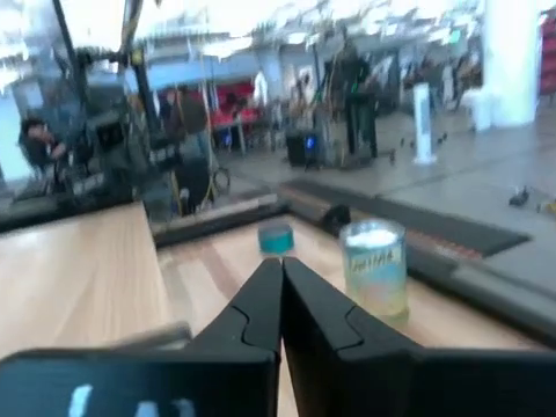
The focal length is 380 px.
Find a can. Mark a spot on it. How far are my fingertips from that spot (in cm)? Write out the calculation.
Where the fingertips would meet: at (280, 273), depth ≈ 10.9 cm
Can: at (372, 238), depth ≈ 41.0 cm
Ahead = object depth − fingertip depth = 41.0 − 10.9 = 30.1 cm
Right of the fingertips ≈ 13.0 cm
Down from the fingertips ≈ 1.3 cm
Straight-line distance = √(ahead² + right² + down²) = √(30.1² + 13.0² + 1.3²) = 32.8 cm
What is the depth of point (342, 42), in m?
4.64
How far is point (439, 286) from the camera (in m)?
0.46
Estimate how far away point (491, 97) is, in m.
4.76
